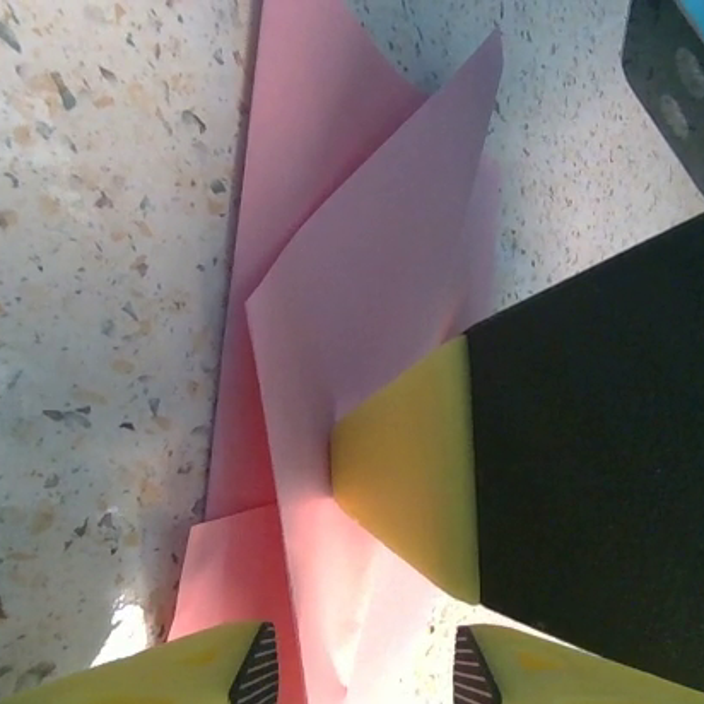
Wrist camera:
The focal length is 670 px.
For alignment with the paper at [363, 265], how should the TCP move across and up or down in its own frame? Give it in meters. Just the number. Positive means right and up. [-0.001, 0.036]
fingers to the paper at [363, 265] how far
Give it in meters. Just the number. 0.081
